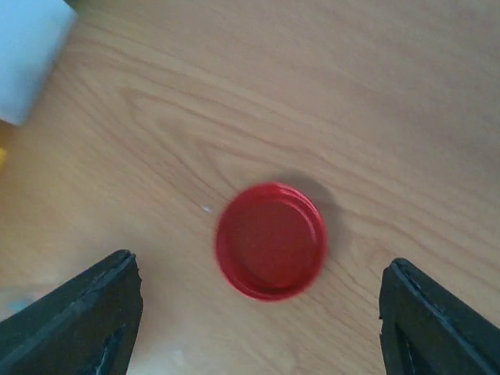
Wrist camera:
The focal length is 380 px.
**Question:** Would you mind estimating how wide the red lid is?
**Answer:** Best guess: 2.6 in.

